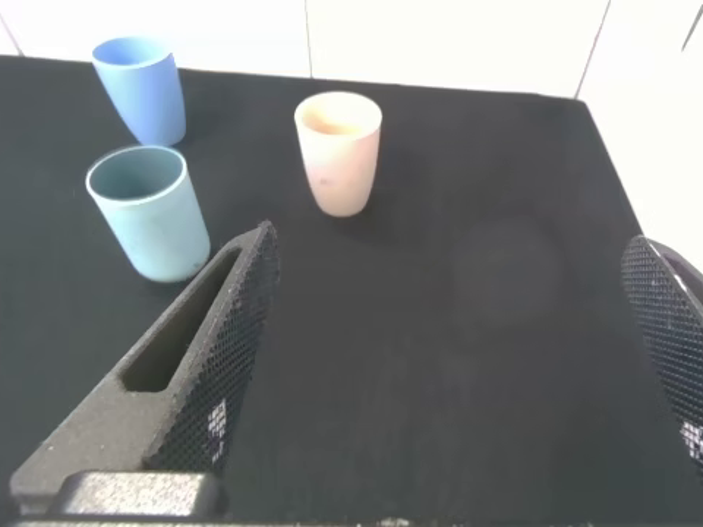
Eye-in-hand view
Prompt: the blue cup near column 135, row 53, width
Response: The real width of the blue cup near column 135, row 53 is roughly 72 mm.

Prompt: What's the camera's distance to the blue cup near column 135, row 53?
Response: Seen from the camera, the blue cup near column 135, row 53 lies at a depth of 511 mm.

